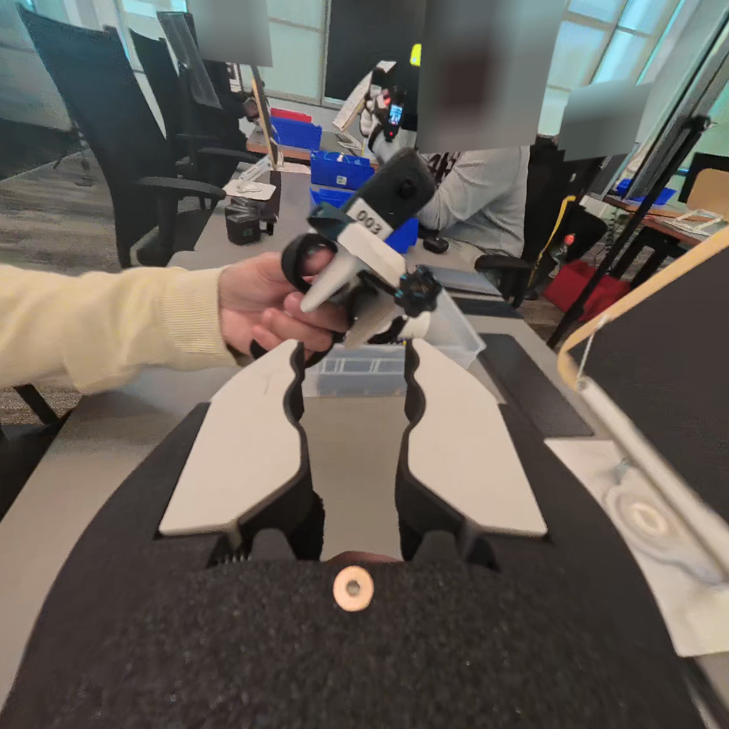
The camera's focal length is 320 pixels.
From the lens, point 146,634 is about 0.04m away.
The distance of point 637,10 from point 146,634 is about 7.07m.
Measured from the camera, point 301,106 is 4.18m away.
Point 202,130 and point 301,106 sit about 3.21m from each other.
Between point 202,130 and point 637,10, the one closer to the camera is point 202,130.
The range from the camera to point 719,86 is 0.72m.
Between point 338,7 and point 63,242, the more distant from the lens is point 338,7.
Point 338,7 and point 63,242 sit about 2.86m from each other.
